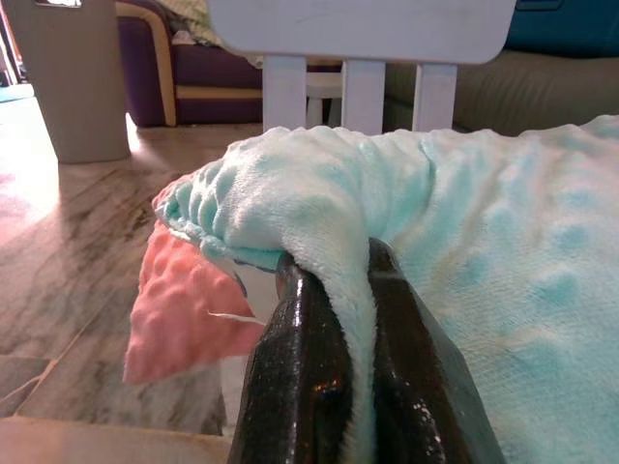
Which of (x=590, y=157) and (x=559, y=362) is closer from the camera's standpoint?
(x=559, y=362)

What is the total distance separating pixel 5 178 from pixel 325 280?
144.6 centimetres

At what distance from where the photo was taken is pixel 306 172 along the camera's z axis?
10.0 centimetres

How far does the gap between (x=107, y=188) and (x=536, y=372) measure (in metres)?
1.270

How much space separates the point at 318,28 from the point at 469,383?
0.407 m

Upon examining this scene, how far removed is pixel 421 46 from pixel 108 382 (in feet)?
2.065

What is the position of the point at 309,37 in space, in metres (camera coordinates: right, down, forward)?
(-0.005, -0.197, 0.400)

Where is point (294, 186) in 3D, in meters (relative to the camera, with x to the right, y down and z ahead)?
(-0.005, -0.010, 0.091)

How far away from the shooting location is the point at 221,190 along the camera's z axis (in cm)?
12.1

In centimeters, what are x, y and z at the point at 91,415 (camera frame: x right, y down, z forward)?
(-30.8, 25.6, 53.7)

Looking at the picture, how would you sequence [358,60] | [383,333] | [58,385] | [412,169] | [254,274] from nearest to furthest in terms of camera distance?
1. [383,333]
2. [254,274]
3. [412,169]
4. [358,60]
5. [58,385]

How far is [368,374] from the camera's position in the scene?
0.061m

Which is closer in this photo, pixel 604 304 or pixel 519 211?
pixel 604 304

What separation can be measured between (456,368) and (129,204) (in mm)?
1146

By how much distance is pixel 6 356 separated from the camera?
62.2 cm

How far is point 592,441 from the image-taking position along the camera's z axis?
7.3 cm

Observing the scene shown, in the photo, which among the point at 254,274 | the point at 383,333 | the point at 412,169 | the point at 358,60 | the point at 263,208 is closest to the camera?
the point at 383,333

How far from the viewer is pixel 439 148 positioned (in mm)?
164

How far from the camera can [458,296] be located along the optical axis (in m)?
0.104

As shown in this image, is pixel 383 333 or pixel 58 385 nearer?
pixel 383 333

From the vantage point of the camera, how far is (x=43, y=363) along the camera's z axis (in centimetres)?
61.3

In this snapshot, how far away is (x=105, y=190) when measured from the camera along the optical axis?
3.750 feet
